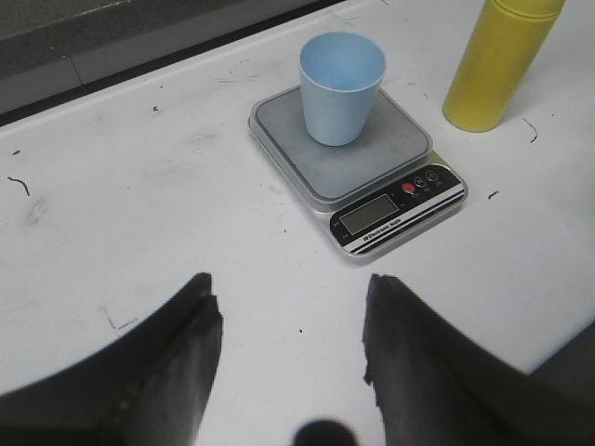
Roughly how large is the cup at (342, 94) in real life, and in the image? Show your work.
True span ≈ 9.9 cm
Opposite edges: (342, 32), (342, 144)
Span in pixels = 144 - 32 = 112 px
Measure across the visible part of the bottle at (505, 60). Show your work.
True span ≈ 6.1 cm
Opposite edges: (470, 40), (526, 72)
Span in pixels = sqrt((526 - 470)^2 + (72 - 40)^2) = 64 px
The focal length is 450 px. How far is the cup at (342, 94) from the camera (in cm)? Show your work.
Distance from the camera = focal length * true span / span in pixels = 450 * 9.9 / 112 = 39.8 cm
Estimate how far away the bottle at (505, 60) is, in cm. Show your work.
Distance from the camera = focal length * true span / span in pixels = 450 * 6.1 / 64 = 42.9 cm
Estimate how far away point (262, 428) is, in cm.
33.6
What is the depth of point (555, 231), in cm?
44.0
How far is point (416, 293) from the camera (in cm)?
40.0
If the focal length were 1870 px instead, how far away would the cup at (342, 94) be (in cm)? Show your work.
Distance from the camera = focal length * true span / span in pixels = 1870 * 9.9 / 112 = 165.3 cm
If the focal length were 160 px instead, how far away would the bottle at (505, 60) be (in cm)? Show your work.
Distance from the camera = focal length * true span / span in pixels = 160 * 6.1 / 64 = 15.2 cm
